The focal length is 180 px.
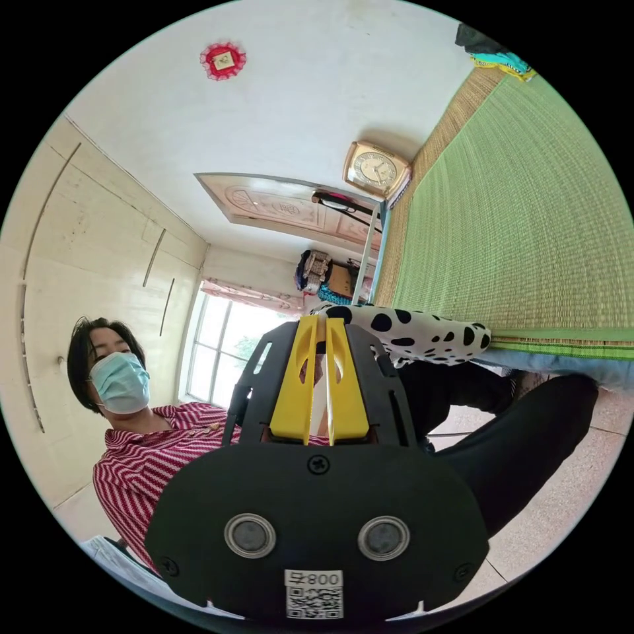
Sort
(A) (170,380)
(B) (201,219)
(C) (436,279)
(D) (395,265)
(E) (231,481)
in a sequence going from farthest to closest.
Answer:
(A) (170,380), (B) (201,219), (D) (395,265), (C) (436,279), (E) (231,481)

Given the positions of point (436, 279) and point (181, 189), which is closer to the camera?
point (436, 279)

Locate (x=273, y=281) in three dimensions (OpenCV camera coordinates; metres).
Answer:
(-0.566, -0.585, 2.416)

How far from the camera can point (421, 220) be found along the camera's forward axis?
0.476 meters

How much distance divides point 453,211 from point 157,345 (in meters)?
3.023

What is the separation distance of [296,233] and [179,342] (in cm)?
239.6

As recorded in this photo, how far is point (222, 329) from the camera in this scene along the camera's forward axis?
265.2cm

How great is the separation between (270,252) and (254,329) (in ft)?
3.624

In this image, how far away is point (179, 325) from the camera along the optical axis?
2.356m

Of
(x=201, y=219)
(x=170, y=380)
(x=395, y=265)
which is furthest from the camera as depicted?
(x=170, y=380)

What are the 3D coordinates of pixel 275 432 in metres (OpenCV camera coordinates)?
(-0.015, 0.039, 0.060)

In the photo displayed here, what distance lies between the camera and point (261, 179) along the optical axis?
958 mm

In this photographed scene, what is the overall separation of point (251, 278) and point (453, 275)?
8.115ft

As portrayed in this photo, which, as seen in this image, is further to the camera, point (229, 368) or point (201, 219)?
point (229, 368)

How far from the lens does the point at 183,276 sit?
2133 mm

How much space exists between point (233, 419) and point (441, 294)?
1.323ft

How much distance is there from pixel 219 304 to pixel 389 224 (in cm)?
264.5

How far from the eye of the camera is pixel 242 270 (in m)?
2.420

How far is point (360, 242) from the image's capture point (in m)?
1.569

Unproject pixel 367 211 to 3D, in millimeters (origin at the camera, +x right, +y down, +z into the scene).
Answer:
(310, -662, 943)

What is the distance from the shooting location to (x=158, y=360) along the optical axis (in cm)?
203.5

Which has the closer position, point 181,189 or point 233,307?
point 181,189

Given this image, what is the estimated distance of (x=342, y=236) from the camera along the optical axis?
1591 millimetres
